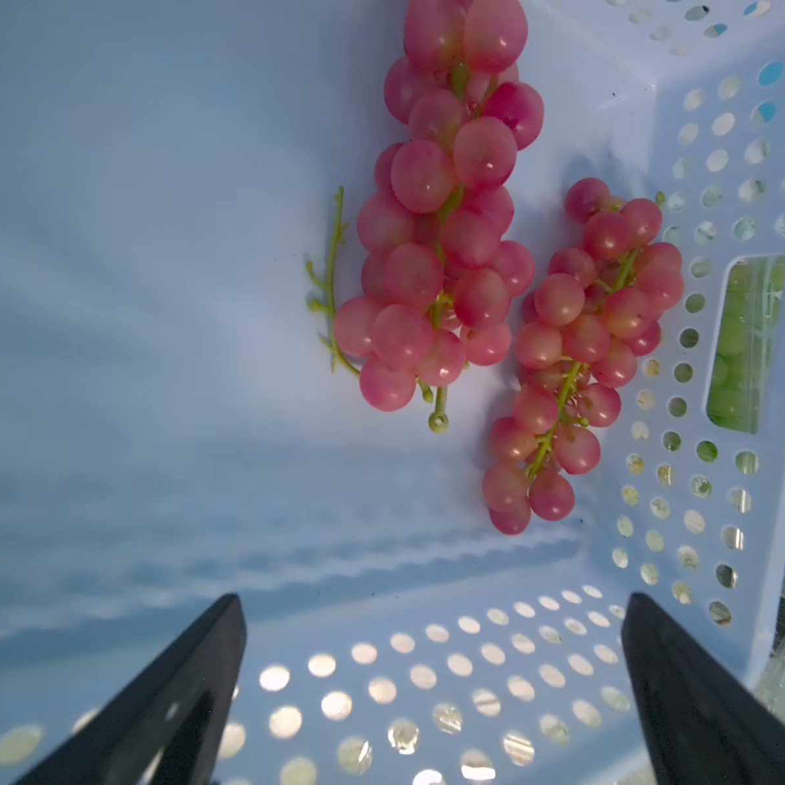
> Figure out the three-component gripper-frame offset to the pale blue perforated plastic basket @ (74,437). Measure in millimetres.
left 97, up 17, forward 38
